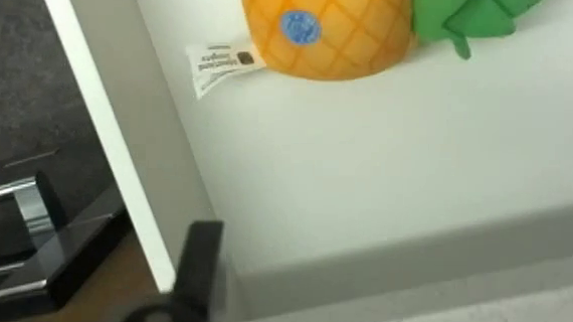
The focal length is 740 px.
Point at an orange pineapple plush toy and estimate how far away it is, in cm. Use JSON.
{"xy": [343, 4], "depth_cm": 38.0}
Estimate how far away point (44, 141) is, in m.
1.294
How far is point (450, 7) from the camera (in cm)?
38.9
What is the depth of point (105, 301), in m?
0.506
